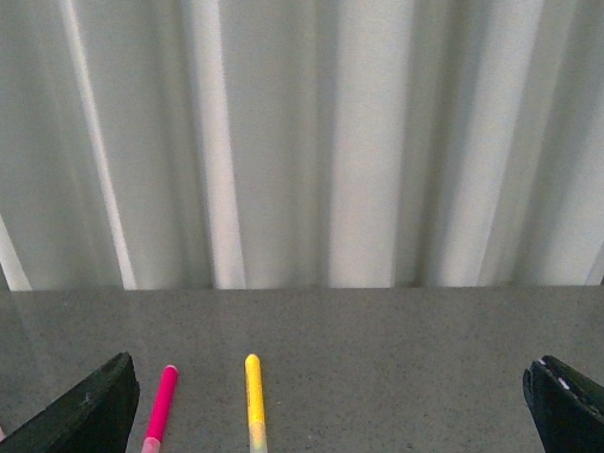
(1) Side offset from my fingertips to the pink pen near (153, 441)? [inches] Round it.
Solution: I'd say 5 inches to the left.
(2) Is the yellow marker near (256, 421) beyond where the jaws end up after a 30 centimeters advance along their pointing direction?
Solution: no
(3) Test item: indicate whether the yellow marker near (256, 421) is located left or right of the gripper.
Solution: My answer: left.
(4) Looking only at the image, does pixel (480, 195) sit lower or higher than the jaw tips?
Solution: Pixel (480, 195) is higher in the image.
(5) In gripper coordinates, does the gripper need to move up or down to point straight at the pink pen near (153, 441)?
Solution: In the gripper's frame, pointing straight at the pink pen near (153, 441) requires the gripper to move down.
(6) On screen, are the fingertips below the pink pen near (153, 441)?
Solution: No.
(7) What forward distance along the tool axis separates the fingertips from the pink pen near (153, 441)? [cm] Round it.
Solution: I'd say 21 centimeters.
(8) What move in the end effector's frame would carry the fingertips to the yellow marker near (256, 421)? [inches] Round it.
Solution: Go 1 inch to the left, 11 inches down and 9 inches forward.
